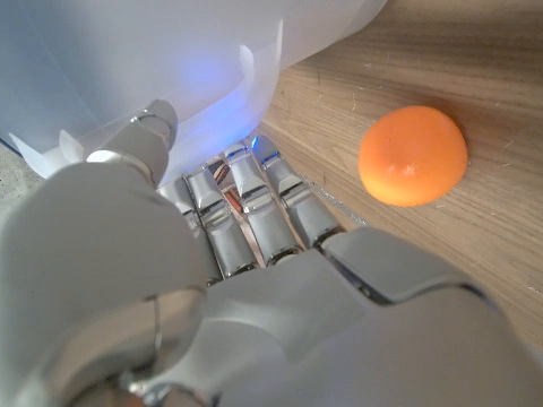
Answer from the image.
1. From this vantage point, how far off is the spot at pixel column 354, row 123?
12.6 inches
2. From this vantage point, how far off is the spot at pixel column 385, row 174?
8.5 inches
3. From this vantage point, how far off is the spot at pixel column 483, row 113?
8.2 inches
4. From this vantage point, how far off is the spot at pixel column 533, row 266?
9.2 inches
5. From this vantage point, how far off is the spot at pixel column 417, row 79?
9.2 inches
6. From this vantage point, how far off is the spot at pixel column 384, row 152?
8.4 inches
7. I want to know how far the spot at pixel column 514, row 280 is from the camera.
9.9 inches
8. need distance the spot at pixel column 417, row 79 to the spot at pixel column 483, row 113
2.1 inches
